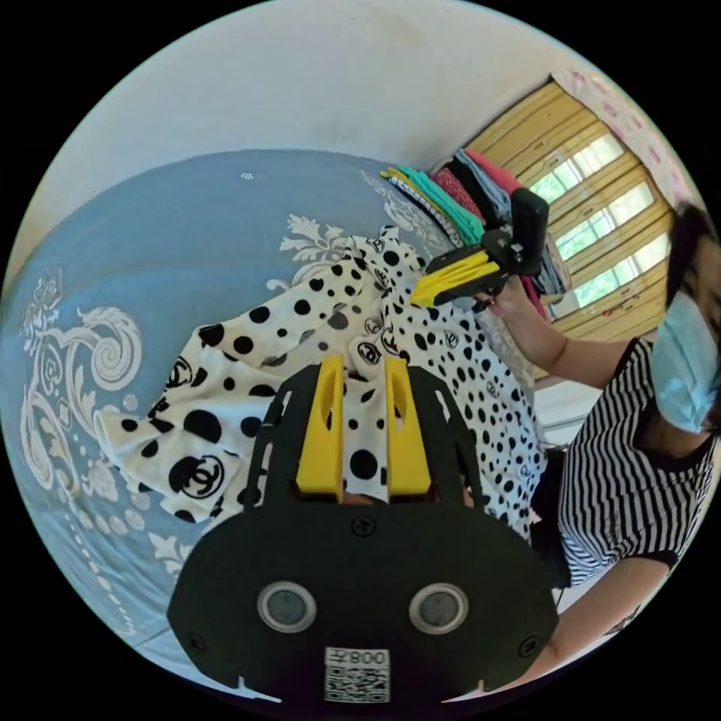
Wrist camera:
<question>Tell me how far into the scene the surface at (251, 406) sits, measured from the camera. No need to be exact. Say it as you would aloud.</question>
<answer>thirteen centimetres</answer>
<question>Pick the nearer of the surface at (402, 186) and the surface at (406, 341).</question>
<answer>the surface at (406, 341)</answer>
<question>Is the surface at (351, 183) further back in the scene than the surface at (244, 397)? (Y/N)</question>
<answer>Y</answer>
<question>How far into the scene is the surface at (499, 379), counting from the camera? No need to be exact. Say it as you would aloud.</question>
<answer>thirty-four centimetres</answer>
